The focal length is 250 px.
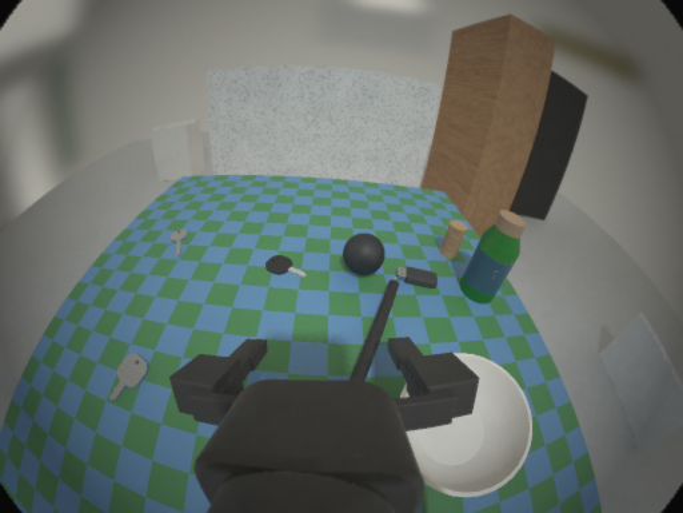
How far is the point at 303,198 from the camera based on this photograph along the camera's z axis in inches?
15.41

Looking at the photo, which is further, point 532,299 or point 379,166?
point 532,299

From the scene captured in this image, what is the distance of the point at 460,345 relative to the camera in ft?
0.660

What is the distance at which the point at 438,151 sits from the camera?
1839 mm

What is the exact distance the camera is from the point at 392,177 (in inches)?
25.39

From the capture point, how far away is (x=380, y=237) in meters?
0.324

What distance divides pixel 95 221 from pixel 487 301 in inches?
100.64

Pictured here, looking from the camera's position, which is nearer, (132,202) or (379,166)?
(379,166)

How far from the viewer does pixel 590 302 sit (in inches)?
48.18

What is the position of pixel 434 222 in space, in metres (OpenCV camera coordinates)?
(0.143, -0.053, 0.374)

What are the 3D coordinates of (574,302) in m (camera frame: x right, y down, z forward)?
(1.606, 0.318, 1.217)

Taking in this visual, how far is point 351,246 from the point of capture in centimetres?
24.2

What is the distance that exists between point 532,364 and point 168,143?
268.6 cm

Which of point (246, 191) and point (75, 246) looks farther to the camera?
point (75, 246)

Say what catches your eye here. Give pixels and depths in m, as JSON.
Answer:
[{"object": "ball", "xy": [363, 254], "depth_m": 0.235}, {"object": "bowl", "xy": [478, 437], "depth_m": 0.131}, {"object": "plug", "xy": [418, 277], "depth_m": 0.254}, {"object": "marker", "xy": [375, 333], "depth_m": 0.194}, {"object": "bottle", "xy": [492, 258], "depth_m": 0.213}, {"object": "key", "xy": [282, 266], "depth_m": 0.258}]

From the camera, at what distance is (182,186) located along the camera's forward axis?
40.6 centimetres

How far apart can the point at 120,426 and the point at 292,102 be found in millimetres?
640

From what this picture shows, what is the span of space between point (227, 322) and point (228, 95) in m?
0.564
